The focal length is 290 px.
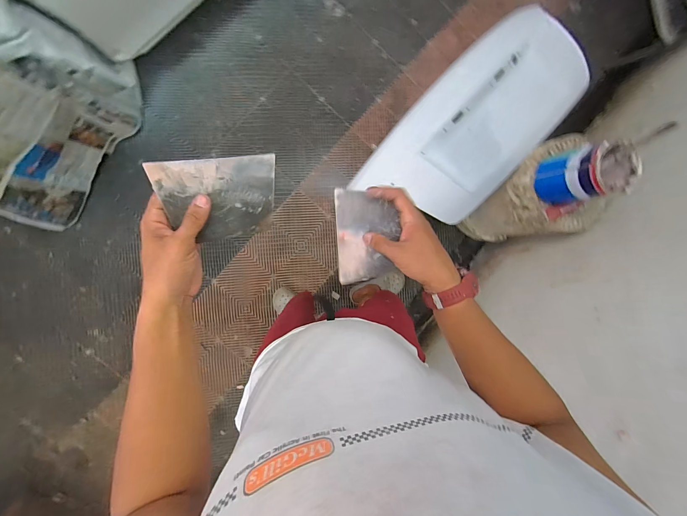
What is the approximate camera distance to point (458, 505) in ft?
0.632

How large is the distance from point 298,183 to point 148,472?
1.272m

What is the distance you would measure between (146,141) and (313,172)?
786 millimetres

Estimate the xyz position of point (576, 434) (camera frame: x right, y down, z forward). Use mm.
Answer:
(267, 202, 338)

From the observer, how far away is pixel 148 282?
1.089 feet

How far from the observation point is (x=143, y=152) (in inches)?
54.76

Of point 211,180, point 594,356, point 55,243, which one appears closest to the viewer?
point 211,180

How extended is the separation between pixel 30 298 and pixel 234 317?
0.873 meters

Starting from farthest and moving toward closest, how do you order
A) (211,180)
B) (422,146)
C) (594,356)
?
(422,146)
(594,356)
(211,180)

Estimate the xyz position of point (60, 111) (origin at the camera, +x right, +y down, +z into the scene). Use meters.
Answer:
(-0.970, -0.502, 1.008)

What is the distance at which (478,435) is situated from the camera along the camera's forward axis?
25.8 cm

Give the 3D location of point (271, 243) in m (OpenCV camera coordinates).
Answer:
(-0.352, -0.073, 1.437)

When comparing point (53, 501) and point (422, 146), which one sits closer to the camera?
point (422, 146)

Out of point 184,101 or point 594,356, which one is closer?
point 594,356

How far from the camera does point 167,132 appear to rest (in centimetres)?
137.7

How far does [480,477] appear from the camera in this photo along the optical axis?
213 mm

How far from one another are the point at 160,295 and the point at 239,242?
1.126 m

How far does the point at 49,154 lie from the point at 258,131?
0.774 m

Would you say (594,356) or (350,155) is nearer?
(594,356)

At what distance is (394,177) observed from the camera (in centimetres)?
108.2

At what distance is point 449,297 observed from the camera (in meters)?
0.392

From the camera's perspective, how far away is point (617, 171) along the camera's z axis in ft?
2.858

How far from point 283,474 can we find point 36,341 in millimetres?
1754
